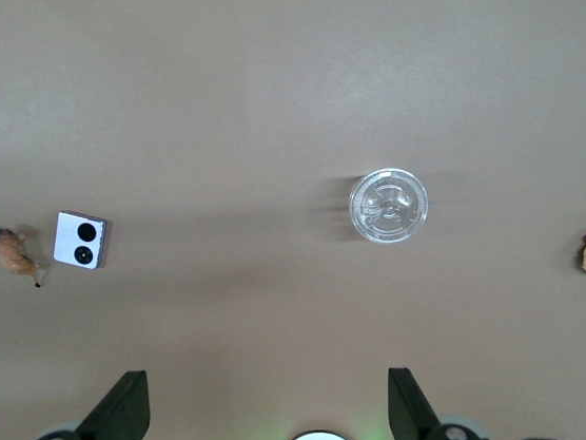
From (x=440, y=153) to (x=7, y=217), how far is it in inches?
28.24

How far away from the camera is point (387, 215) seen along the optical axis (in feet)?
1.728

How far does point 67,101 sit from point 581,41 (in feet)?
2.570

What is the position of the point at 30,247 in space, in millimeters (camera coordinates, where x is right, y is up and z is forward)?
(-448, -47, 691)

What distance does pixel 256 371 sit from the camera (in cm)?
71.7

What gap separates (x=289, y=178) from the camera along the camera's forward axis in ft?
2.139

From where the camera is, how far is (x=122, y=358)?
723 mm

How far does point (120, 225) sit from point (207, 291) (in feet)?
0.593

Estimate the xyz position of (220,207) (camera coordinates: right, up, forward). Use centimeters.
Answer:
(-11.7, 2.0, 66.4)

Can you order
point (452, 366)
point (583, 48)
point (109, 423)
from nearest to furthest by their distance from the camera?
point (109, 423)
point (583, 48)
point (452, 366)

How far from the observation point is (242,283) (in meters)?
0.687

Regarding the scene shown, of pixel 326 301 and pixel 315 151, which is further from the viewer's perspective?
pixel 326 301

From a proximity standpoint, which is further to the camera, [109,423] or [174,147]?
[174,147]

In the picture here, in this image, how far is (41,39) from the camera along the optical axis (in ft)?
2.057

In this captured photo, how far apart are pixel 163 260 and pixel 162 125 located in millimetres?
221

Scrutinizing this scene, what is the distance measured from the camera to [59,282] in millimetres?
701

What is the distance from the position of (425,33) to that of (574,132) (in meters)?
0.277

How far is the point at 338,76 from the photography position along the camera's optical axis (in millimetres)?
620

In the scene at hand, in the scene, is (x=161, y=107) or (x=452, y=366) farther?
(x=452, y=366)

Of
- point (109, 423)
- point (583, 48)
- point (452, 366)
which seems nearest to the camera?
point (109, 423)

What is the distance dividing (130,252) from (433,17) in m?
0.602

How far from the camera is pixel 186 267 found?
68.6 cm

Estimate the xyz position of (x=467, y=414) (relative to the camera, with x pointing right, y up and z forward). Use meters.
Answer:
(0.313, -0.348, 0.718)
